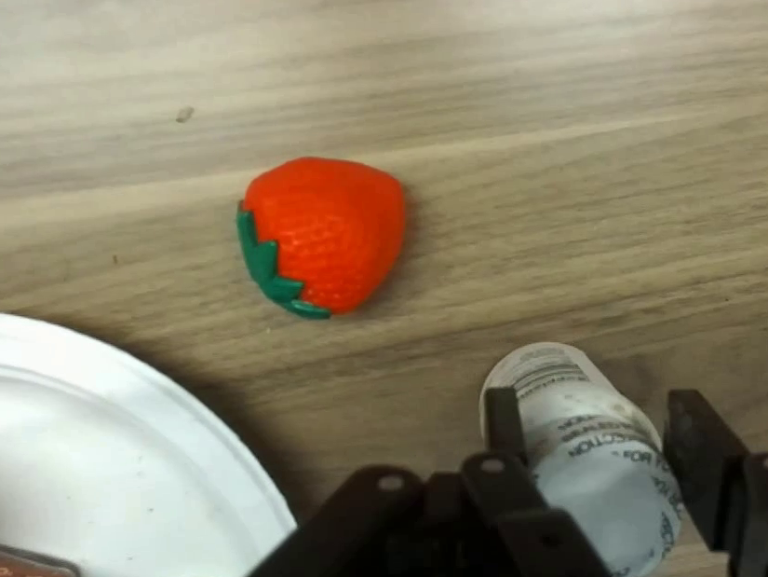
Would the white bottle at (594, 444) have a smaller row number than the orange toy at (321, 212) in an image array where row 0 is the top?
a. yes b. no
b
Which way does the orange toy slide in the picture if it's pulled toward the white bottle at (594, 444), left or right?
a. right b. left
a
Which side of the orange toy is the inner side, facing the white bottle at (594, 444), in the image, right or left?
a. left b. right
b
